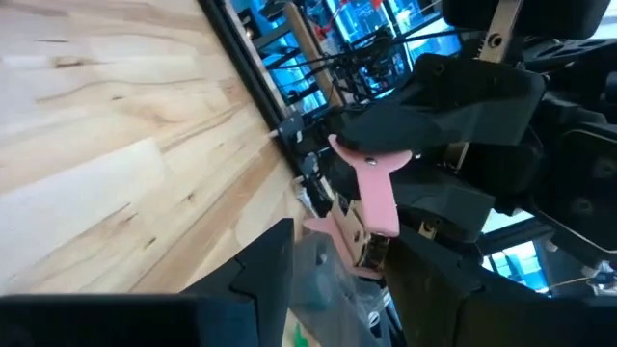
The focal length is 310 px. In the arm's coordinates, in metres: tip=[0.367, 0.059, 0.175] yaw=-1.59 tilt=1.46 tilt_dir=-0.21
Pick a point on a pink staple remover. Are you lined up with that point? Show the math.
Pink staple remover: pixel (352, 230)
Spot straight below the gripper: (339, 230)
Gap right in the picture ≈ -0.001 m
Gap up in the picture ≈ -0.004 m
Picture right, in the arm's axes = (cos(yaw), sin(yaw)) = (cos(-1.59), sin(-1.59)) = (-0.019, -1.000)
Picture up, in the arm's axes = (-sin(yaw), cos(yaw)) = (1.000, -0.019)
Move = gap right · picture right + gap up · picture up = -0.001 · (-0.019, -1.000) + (-0.004) · (1.000, -0.019) = (-0.004, 0.001) m
Goal = tip + move = (0.367, 0.059) + (-0.004, 0.001) = (0.363, 0.060) m
Distance to move = √((-0.004)² + 0.001²) = 0.004 m
Lined up (within 0.02 m)? 0.004 < 0.02, so yes
